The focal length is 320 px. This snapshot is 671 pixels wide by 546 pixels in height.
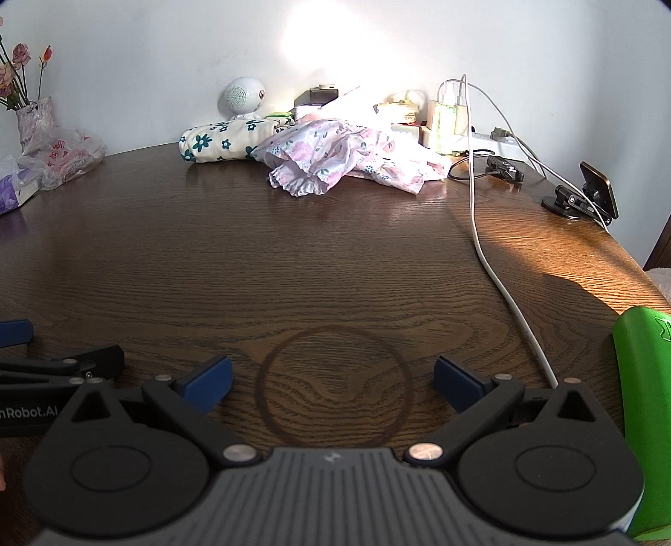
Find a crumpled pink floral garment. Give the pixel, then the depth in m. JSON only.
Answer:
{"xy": [338, 154], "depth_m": 0.329}

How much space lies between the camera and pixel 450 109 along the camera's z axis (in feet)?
1.504

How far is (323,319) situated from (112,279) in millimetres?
182

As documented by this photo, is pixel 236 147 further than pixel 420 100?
No

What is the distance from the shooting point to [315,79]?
565 mm

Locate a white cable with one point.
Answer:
(489,269)

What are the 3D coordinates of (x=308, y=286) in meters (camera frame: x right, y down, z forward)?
(-0.019, 0.009, 0.213)

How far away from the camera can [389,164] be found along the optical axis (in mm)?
351

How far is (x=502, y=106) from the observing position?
0.550 metres

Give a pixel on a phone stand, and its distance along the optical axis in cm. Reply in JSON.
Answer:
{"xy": [591, 194], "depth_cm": 31.9}

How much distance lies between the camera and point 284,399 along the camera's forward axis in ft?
0.471

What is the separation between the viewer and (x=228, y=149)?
427 millimetres

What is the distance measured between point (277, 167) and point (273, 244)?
14.9 centimetres

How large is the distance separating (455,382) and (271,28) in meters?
0.689

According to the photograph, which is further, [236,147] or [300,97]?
[300,97]

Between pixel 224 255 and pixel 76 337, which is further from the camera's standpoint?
pixel 224 255

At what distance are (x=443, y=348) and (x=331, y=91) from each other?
1.751 feet

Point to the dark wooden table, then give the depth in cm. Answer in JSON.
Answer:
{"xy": [292, 250], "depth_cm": 24.9}

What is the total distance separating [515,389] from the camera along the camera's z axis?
0.078 m

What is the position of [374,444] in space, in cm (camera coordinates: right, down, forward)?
(1.7, 7.5, 12.5)

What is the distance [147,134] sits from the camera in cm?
63.4
